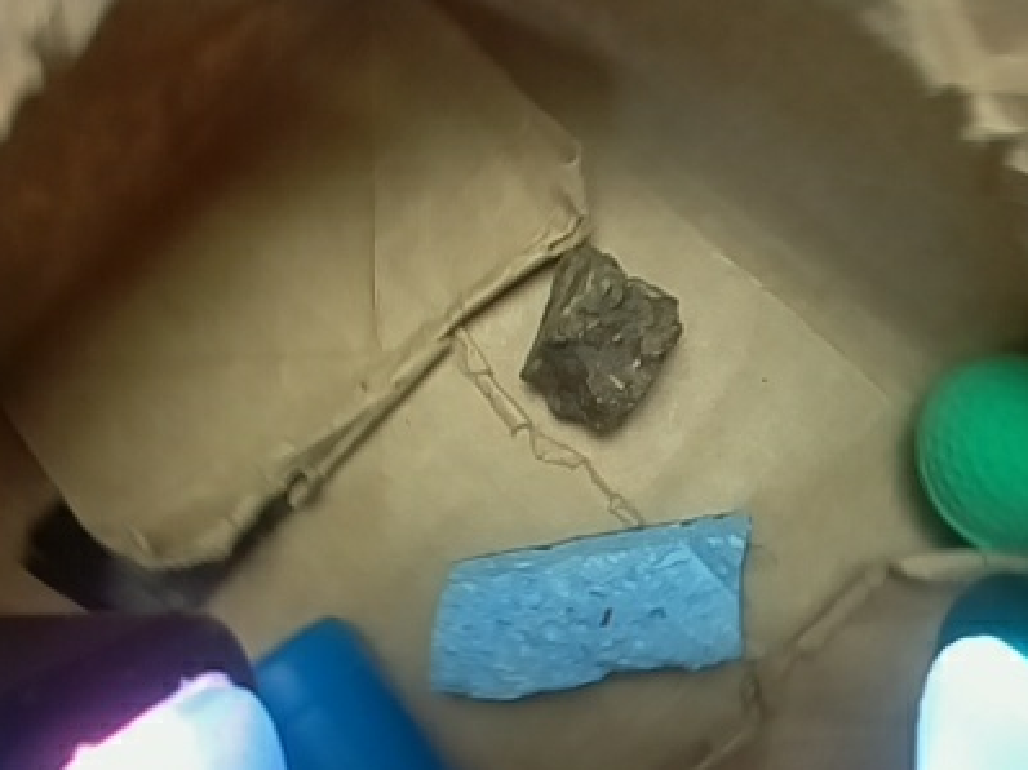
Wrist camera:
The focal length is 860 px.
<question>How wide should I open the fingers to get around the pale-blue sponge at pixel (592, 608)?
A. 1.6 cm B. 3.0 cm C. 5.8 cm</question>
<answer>B</answer>
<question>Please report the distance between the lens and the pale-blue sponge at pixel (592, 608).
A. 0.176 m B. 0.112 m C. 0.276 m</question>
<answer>A</answer>
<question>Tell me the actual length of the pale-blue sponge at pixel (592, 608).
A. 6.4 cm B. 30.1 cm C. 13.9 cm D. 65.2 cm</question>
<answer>A</answer>
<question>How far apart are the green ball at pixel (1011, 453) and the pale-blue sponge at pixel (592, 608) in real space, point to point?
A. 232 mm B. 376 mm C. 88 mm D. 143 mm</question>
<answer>C</answer>
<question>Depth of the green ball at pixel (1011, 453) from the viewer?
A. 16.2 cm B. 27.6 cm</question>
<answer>A</answer>
